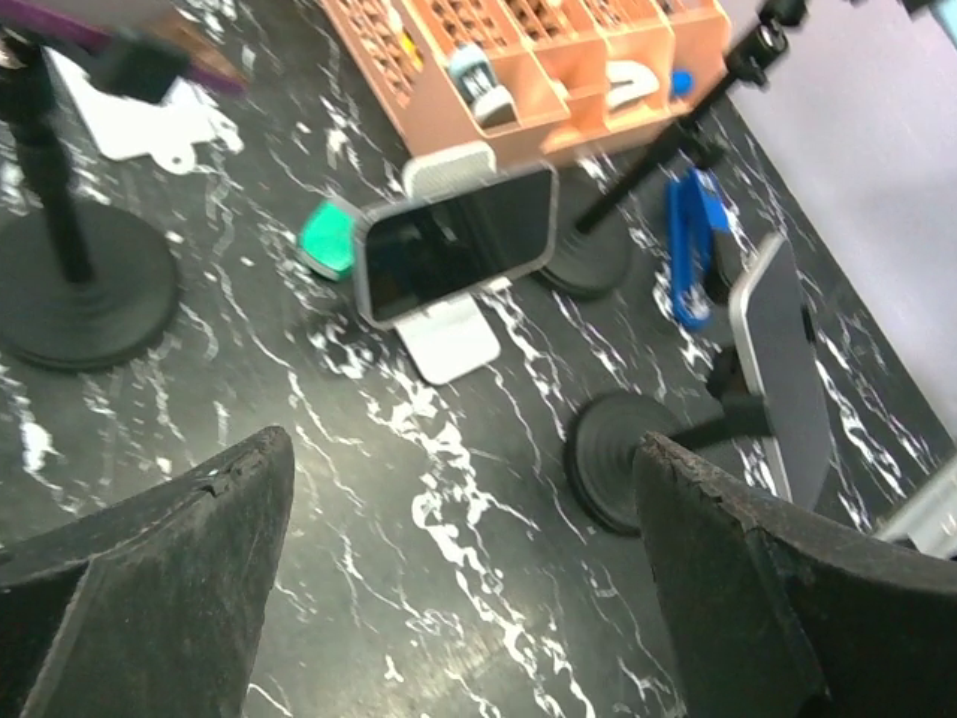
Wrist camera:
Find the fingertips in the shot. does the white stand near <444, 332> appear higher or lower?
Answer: In the shot, the white stand near <444, 332> appears higher than the fingertips.
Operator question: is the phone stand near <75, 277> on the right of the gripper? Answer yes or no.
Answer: no
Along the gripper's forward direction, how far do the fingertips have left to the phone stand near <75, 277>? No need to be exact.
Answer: Estimated 0.20 m.
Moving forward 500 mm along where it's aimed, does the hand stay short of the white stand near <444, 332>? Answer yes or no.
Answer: no
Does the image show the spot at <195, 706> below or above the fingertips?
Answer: In the image, the spot at <195, 706> is below the fingertips.
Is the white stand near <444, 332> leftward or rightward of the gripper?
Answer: Going by the photo, left.
